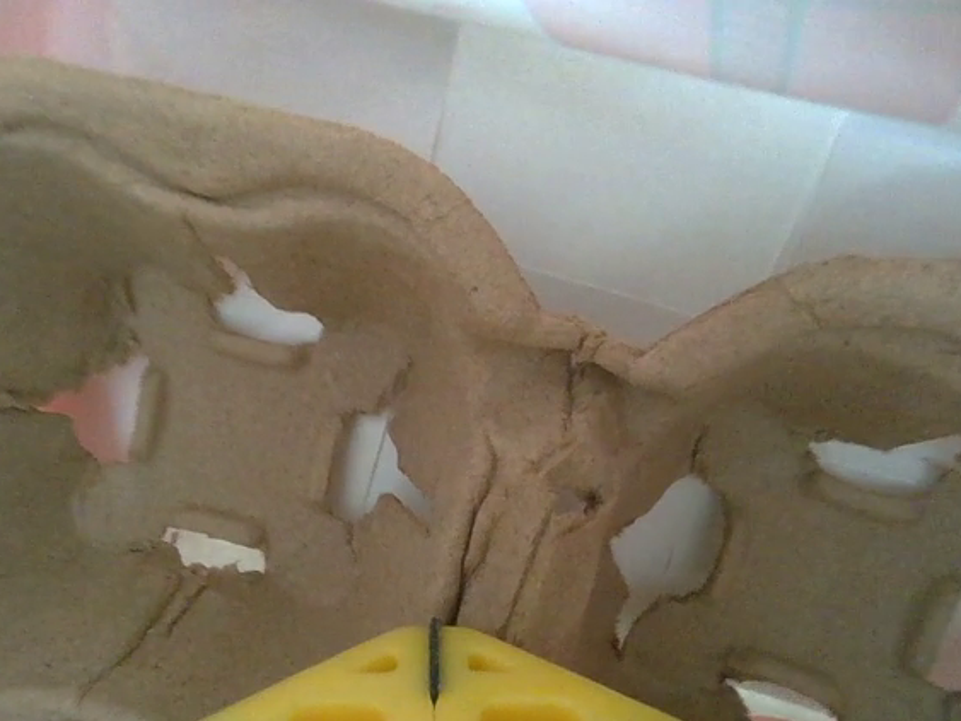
Operator: How far away does the brown pulp cup carrier at x=229, y=566 sit from the point where this was shot?
A: 201 mm B: 102 mm C: 282 mm D: 144 mm
Robot: D
Operator: Would the tool's pointing direction hit within 20 mm of the brown pulp cup carrier at x=229, y=566?
A: Yes B: No
Robot: B
